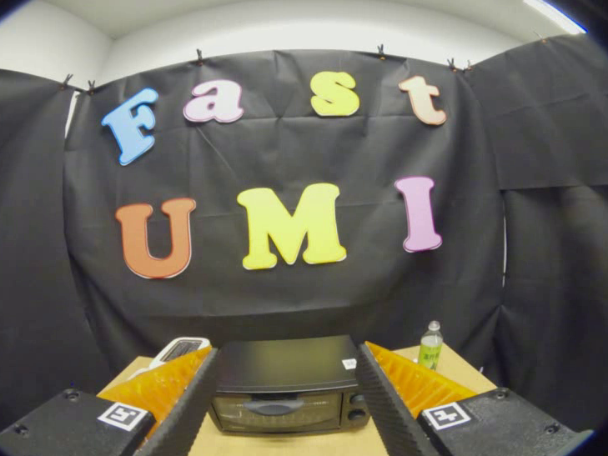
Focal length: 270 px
<question>Checking: how far is the spot at pixel (154, 184) from my camera right now?
[a] 0.517 metres
[b] 0.860 metres</question>
<answer>b</answer>
<question>Relative to the camera, is the spot at pixel (243, 371) nearer than the spot at pixel (470, 216)?
[a] Yes
[b] No</question>
<answer>a</answer>
<question>How far is the spot at pixel (154, 184) from the spot at pixel (398, 287)?
[a] 1.887 metres
[b] 0.954 metres</question>
<answer>b</answer>
<question>Quick one: depth of the spot at pixel (398, 287)?
[a] 0.484 metres
[b] 0.894 metres
[c] 1.651 metres</question>
<answer>b</answer>
<question>Give the depth of the spot at pixel (366, 185) relative to the camera.
[a] 0.954 metres
[b] 0.466 metres</question>
<answer>a</answer>
<question>Does the spot at pixel (286, 197) sit beyond the 2 metres mark from the camera?
[a] No
[b] Yes</question>
<answer>a</answer>
<question>Checking: how far is the spot at pixel (268, 243) from the spot at pixel (286, 197)?
[a] 0.188 metres
[b] 0.082 metres
[c] 0.124 metres</question>
<answer>a</answer>
